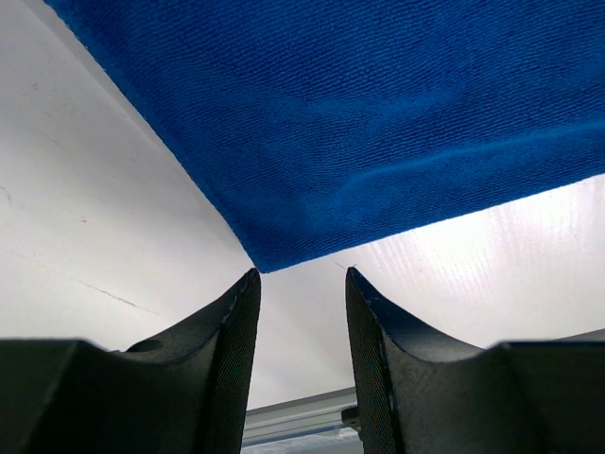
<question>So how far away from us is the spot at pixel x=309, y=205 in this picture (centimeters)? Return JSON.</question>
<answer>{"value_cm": 15.8}</answer>
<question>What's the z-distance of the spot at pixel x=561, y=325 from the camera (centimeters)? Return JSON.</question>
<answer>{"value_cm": 27.0}</answer>
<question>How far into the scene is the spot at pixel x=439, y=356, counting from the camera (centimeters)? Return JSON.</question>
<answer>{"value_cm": 6.2}</answer>
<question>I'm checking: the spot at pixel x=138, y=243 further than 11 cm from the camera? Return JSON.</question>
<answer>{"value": true}</answer>
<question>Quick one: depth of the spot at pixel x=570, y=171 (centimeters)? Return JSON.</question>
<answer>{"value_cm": 14.5}</answer>
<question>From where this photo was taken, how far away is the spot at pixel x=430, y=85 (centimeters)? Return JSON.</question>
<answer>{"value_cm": 12.0}</answer>
